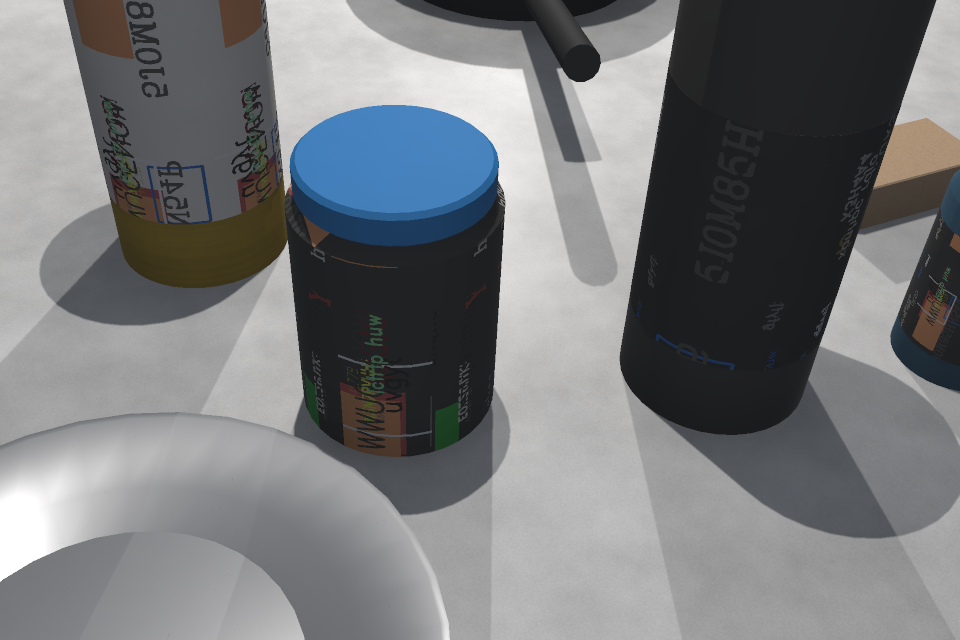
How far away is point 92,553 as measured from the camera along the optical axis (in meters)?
0.409

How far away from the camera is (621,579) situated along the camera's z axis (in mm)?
414

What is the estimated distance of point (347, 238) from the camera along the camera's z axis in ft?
1.251

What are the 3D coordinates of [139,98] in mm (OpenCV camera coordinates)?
(-150, -98, 466)

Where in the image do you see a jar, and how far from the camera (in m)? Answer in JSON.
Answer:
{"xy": [396, 276], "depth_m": 0.385}

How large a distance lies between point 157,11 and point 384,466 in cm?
21.3

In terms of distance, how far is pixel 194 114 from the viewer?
47.4 centimetres

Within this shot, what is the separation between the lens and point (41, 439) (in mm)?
433

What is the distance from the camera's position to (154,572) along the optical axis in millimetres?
404

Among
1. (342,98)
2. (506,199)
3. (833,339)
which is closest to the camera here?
(833,339)

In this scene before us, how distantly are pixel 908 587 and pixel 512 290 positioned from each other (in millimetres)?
233

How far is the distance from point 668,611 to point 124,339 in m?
0.283

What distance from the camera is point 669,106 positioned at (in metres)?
0.407

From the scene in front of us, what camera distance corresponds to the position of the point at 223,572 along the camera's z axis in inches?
15.95

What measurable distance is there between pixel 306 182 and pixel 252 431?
0.379ft

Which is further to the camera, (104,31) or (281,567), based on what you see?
(104,31)

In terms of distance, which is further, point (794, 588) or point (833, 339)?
point (833, 339)

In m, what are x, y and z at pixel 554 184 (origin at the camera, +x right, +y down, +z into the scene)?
(0.044, -0.080, 0.620)
